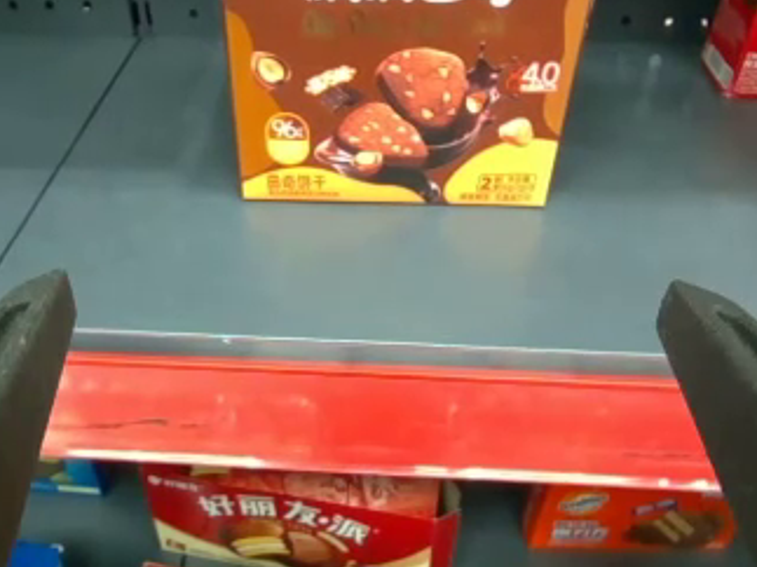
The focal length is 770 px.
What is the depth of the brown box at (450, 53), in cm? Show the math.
Real size ≈ 13.5 cm
Opposite edges: (230, 53), (580, 53)
Apparent size = 580 - 230 = 350 px
Distance from the camera = focal length · real size / apparent size = 770 · 13.5 / 350 = 29.7 cm
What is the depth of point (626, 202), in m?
0.348
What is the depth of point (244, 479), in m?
0.606
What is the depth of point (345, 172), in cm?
33.7
